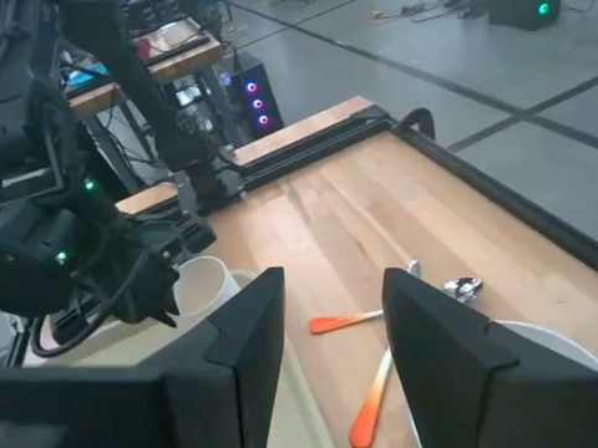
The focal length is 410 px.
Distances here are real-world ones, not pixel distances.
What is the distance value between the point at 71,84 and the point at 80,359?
178.0 centimetres

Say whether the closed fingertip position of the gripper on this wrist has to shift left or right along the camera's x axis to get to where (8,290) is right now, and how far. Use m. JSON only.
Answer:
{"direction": "left", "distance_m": 0.219}

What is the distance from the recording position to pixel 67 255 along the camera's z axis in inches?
11.57

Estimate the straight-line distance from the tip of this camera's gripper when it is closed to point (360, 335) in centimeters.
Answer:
37.5

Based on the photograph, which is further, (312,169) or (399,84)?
(399,84)

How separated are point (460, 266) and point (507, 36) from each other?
349.3 centimetres

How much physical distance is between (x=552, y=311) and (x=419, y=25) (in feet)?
14.33

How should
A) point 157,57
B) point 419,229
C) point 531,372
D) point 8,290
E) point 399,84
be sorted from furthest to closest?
point 399,84 > point 157,57 > point 419,229 > point 8,290 > point 531,372

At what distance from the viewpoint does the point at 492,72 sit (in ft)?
9.24

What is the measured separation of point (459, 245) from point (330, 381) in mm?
241

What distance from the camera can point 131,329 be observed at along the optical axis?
56.6cm

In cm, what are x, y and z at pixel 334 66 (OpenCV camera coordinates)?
(34.2, -151.5, 384.2)

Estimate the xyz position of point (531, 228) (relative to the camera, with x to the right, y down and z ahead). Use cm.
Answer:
(29.4, 0.5, 50.6)

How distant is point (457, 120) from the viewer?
8.119ft

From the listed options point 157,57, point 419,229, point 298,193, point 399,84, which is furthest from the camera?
point 399,84

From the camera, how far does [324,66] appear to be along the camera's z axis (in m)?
3.92

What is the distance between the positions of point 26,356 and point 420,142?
72.9cm

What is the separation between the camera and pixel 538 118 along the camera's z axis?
7.352 ft

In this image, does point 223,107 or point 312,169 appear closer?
point 312,169

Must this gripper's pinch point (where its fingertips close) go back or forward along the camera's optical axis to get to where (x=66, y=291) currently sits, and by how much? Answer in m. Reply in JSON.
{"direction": "forward", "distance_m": 0.188}

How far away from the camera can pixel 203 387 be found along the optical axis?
0.158 feet

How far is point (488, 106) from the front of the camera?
2.50 m

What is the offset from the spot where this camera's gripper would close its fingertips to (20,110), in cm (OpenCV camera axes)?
(-21.9, -10.3, 18.7)

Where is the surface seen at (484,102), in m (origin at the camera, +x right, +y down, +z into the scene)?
(1.182, -0.776, 2.549)

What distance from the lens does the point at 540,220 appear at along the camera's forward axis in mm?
499

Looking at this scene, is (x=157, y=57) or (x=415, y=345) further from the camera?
(x=157, y=57)

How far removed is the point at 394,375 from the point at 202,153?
47.0cm
